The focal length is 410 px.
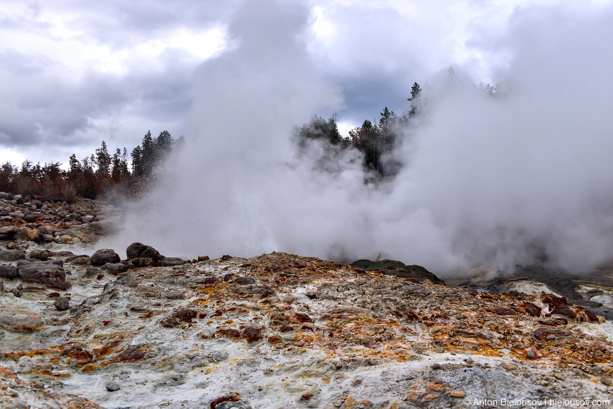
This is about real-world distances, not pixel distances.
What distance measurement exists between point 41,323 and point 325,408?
537 centimetres

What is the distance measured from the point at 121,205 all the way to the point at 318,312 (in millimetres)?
30385

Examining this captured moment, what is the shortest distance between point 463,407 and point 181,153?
55.7 ft

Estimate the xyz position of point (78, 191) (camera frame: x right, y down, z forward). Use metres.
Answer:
(-20.06, -1.15, 35.59)

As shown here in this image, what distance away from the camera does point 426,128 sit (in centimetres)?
2017

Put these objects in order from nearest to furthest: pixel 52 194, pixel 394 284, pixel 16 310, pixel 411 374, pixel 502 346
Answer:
pixel 411 374 < pixel 502 346 < pixel 16 310 < pixel 394 284 < pixel 52 194

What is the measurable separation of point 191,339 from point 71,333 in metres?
2.13

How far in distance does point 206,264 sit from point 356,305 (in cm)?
479

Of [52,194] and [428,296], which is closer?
[428,296]

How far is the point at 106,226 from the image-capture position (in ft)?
54.6

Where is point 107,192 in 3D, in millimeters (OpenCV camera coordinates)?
(-19163, -1138, 39031)

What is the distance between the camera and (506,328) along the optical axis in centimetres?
658

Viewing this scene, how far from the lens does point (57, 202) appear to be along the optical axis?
26.6 metres

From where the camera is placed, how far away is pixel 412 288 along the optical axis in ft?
29.1

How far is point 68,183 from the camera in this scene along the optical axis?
116 feet

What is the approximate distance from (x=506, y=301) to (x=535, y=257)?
6417 millimetres

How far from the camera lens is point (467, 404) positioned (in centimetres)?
422

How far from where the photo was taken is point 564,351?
18.1 feet

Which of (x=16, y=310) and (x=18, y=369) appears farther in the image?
(x=16, y=310)

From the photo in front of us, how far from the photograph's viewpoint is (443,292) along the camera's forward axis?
342 inches

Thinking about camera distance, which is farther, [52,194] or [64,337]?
[52,194]

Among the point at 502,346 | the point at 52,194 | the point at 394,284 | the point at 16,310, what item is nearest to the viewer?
the point at 502,346

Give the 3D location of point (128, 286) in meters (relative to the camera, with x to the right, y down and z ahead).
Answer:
(-3.74, 1.72, 8.49)
